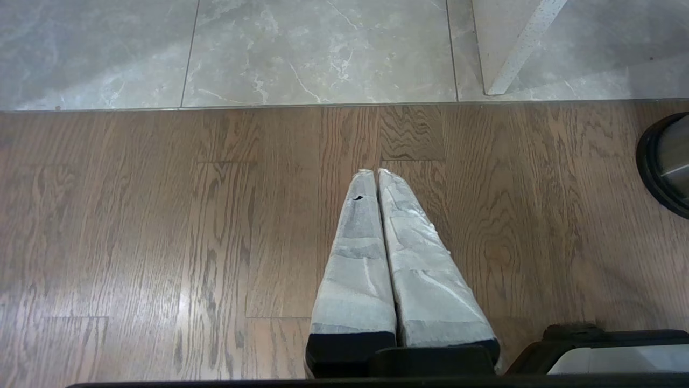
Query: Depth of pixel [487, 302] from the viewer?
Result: Maybe 639 mm.
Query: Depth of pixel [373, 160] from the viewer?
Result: Maybe 728 mm.
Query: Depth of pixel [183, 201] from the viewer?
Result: Maybe 713 mm.
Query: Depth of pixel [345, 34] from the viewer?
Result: Maybe 827 mm.
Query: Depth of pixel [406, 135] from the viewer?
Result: Maybe 743 mm.
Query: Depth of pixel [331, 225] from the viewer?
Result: Maybe 686 mm.
